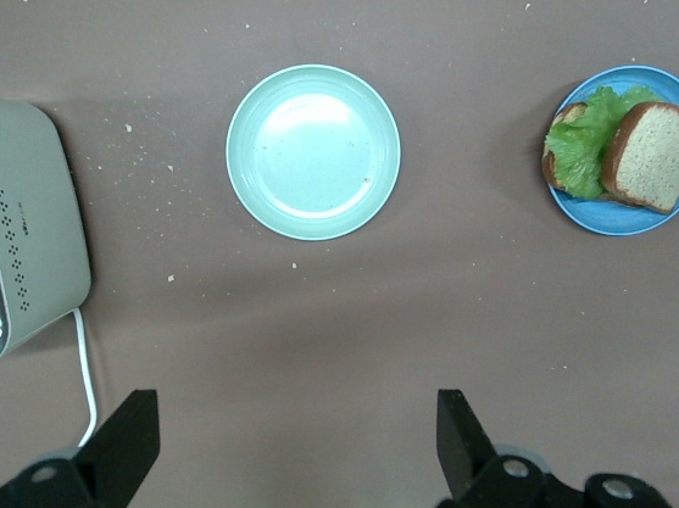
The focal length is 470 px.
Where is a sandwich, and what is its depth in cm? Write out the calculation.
Pixel: (657, 152)
Edges: (597, 199), (648, 89)
Size in pixels = √((648 − 597)² + (199 − 89)²) = 121 px
Physical size ≈ 13.6 cm
Distance = focal length × physical size ÷ size in pixels = 470 × 13.6 ÷ 121 = 52.8 cm
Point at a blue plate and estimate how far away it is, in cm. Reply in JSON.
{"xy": [628, 223], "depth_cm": 56.9}
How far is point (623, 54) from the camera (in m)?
0.554
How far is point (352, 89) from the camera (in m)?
0.535
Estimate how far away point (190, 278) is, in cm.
57.6
